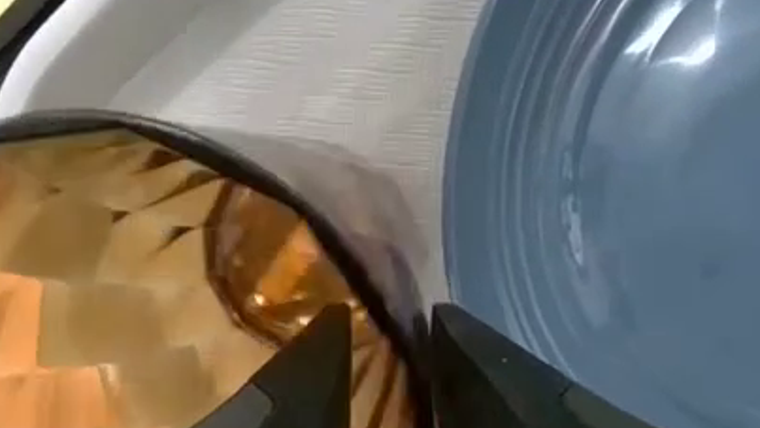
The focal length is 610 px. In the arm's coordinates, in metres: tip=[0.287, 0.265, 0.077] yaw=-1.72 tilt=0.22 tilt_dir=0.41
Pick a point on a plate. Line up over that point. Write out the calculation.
Plate: at (715, 166)
Where the gripper would land: (407, 243)
Error right in the picture ≈ 0.087 m
Error up in the picture ≈ 0.025 m
Picture right, in the arm's axes = (cos(yaw), sin(yaw)) = (cos(-1.72), sin(-1.72)) = (-0.149, -0.989)
Picture up, in the arm's axes = (-sin(yaw), cos(yaw)) = (0.989, -0.149)
Move = error right × picture right + error up × picture up = 0.087 × (-0.149, -0.989) + 0.025 × (0.989, -0.149) = (0.012, -0.090) m
New position = tip + move = (0.287, 0.265) + (0.012, -0.090) = (0.299, 0.175) m
Length of the move = √(0.012² + (-0.090)²) = 0.091 m
Lined up before the move (within 0.02 m)? 0.091 ≥ 0.02, so no
